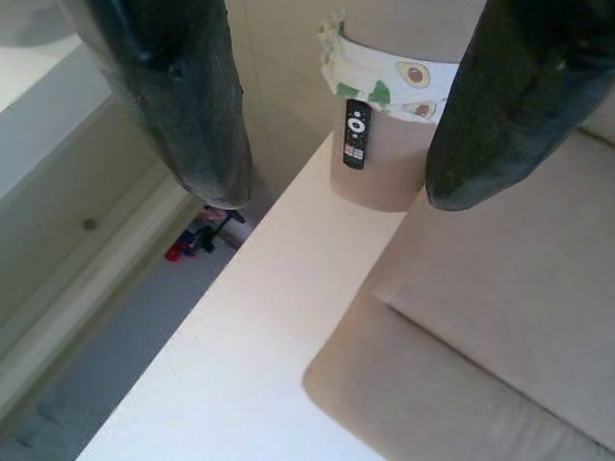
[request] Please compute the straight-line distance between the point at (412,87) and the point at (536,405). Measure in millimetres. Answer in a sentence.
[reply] It's about 518 mm.
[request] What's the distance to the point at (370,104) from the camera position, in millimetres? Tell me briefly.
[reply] 626 mm.
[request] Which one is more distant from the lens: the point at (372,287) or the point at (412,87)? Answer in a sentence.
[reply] My answer is the point at (372,287).
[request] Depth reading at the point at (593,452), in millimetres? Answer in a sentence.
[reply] I'd estimate 591 mm.
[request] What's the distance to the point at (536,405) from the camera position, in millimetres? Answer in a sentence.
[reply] The point at (536,405) sits about 616 mm away.
